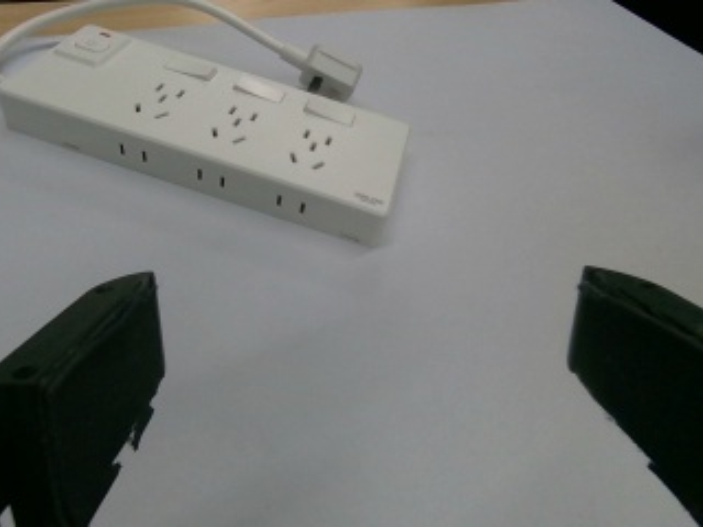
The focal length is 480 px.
(1) How far does the power strip extend at its longest?
[A] 21 centimetres
[B] 11 centimetres
Solution: A
(2) I'd like the distance from the camera to the power strip.
[A] 25 centimetres
[B] 41 centimetres
Solution: A
